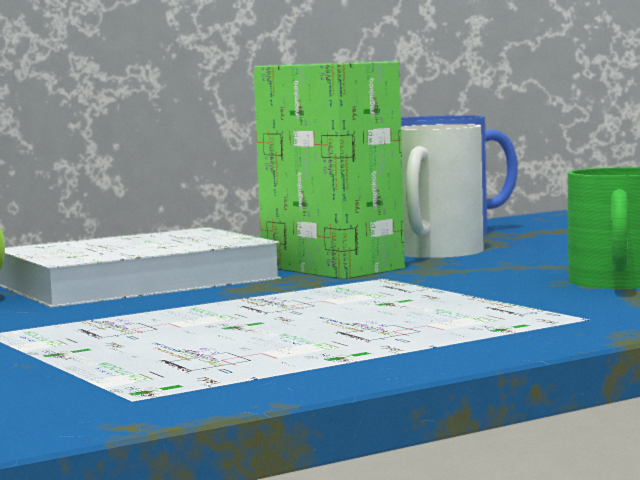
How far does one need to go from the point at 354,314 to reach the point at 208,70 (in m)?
3.84

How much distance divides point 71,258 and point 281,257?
17.1 cm

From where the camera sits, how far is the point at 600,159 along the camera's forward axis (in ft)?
14.33

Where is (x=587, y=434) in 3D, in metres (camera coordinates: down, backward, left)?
(0.434, -2.987, -0.596)

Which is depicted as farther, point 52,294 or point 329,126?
point 329,126

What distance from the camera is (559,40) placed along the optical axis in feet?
14.25

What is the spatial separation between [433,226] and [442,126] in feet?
0.34

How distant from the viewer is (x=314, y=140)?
983 mm

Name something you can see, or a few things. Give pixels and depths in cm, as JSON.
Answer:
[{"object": "box", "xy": [331, 167], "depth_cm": 97.2}, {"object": "mug", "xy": [442, 190], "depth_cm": 106.1}]

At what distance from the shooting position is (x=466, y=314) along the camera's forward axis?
0.82m

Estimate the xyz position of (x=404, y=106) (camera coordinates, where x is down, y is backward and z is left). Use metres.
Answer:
(-0.446, -4.480, -0.283)

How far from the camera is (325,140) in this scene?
0.97 meters

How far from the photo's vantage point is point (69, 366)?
718 millimetres

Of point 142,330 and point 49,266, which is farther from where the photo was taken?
point 49,266

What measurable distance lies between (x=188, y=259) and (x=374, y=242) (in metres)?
0.14

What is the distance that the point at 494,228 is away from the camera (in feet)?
4.06

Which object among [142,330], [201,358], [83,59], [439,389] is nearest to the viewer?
[439,389]

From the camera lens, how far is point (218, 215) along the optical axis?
4.67 m
